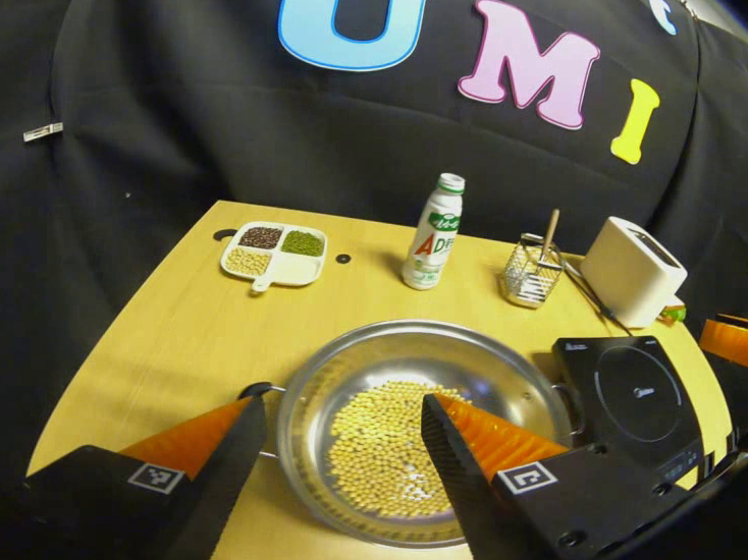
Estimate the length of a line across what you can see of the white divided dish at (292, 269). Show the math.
Physical size ≈ 16.4 cm
Edge pixels: (222, 252), (323, 264)
Apparent size = √((323 - 222)² + (264 - 252)²) = 102 px
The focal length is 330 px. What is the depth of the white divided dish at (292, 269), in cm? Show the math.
Depth = focal length · physical size / apparent size = 330 · 16.4 / 102 = 53.1 cm
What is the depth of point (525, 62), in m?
0.518
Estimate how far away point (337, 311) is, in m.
0.446
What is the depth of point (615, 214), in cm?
74.4
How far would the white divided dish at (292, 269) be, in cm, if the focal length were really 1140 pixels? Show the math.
Depth = focal length · physical size / apparent size = 1140 · 16.4 / 102 = 183.3 cm
